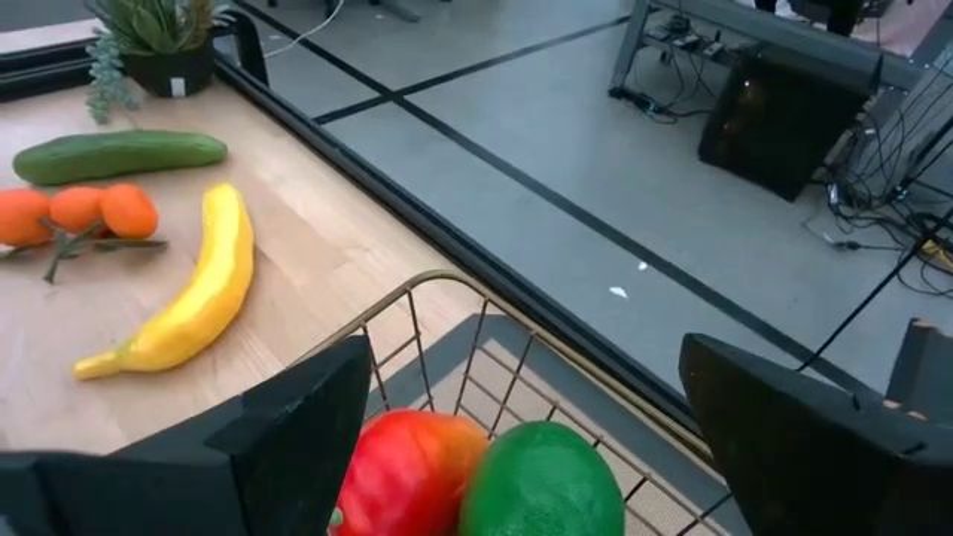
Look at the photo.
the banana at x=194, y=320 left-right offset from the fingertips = Left 7.9 inches
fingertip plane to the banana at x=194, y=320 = 7.4 inches
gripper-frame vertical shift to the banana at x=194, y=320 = Down 3.4 inches
